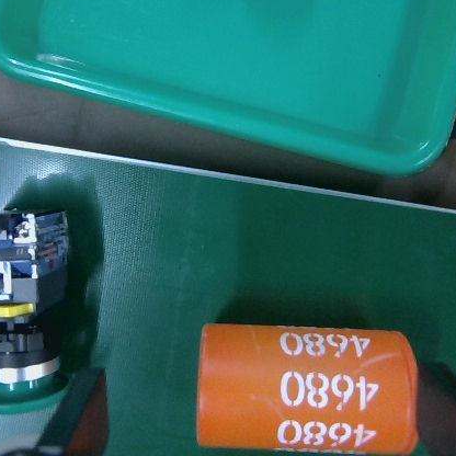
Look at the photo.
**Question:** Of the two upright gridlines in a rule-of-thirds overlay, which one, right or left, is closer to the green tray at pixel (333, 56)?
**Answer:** Right.

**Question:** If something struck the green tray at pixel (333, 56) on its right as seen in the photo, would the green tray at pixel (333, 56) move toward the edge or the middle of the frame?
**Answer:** The middle.

